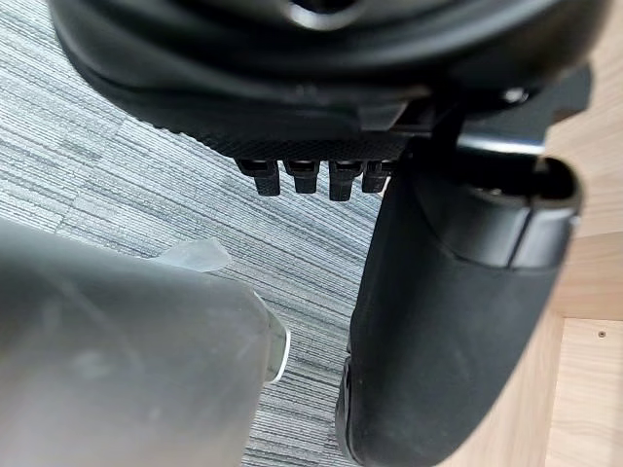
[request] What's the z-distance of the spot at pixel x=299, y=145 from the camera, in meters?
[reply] ~0.065 m
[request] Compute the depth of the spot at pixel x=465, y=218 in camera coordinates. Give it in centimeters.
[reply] ~4.1 cm
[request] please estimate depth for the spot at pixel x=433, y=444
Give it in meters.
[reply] ~0.060 m
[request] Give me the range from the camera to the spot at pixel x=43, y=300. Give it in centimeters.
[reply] ~7.1 cm
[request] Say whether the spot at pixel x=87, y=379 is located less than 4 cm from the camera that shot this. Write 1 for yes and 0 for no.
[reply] 0
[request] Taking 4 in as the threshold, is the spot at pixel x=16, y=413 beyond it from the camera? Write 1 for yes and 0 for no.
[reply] 0
